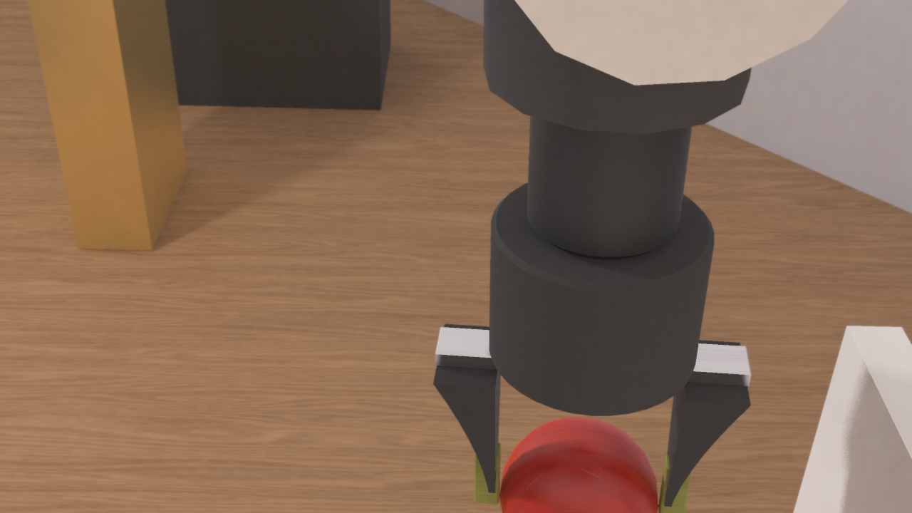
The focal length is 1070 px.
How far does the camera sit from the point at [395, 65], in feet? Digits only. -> 11.4
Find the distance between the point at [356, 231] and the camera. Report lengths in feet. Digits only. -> 8.7
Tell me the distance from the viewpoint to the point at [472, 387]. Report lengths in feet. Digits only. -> 1.2
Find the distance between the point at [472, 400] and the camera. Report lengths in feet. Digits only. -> 1.2
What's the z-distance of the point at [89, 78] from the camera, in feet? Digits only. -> 7.5
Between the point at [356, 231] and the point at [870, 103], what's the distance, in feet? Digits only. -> 4.4
